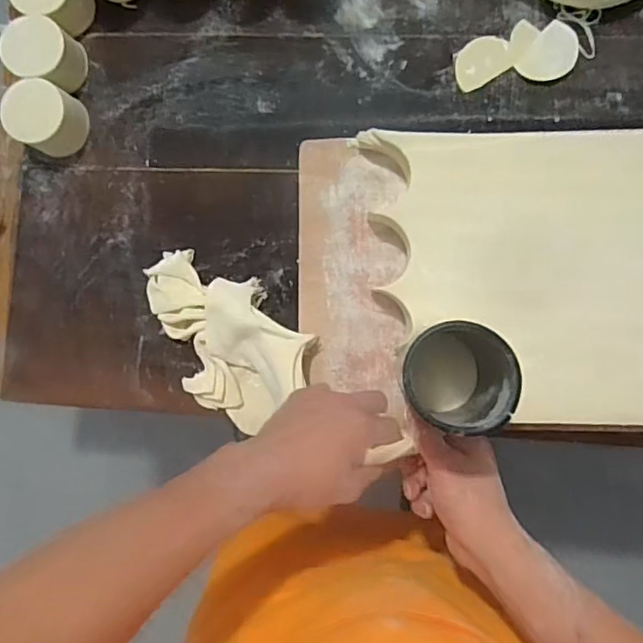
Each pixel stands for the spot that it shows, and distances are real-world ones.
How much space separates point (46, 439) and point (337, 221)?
3.949ft

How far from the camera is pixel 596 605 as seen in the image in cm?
42.0

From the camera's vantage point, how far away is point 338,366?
0.61 metres

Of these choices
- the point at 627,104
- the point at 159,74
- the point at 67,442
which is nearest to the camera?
the point at 627,104

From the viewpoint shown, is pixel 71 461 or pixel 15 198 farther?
pixel 71 461

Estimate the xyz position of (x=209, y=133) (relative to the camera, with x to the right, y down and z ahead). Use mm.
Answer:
(-127, -213, 641)

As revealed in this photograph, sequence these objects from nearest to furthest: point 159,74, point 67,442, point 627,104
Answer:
point 627,104 < point 159,74 < point 67,442

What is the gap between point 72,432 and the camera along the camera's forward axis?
1.48 metres

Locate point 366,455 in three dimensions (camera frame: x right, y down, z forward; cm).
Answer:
(3.6, 10.7, 47.7)

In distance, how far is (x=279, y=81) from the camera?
0.64 metres

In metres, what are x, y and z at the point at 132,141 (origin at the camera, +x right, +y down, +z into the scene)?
(-0.218, -0.208, 0.654)

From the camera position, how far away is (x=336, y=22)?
63.0 centimetres

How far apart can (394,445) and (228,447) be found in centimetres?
13.6

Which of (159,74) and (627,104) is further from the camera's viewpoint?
(159,74)

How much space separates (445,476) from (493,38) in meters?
0.46

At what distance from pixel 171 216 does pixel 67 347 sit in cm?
18.9

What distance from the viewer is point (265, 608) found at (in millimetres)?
572

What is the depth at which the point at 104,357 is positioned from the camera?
650 millimetres

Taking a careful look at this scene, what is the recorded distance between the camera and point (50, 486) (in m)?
1.48

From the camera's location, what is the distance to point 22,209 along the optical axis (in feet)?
2.18

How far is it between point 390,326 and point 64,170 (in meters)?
0.41

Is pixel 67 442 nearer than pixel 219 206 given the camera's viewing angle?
No

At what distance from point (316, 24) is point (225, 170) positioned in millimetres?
196
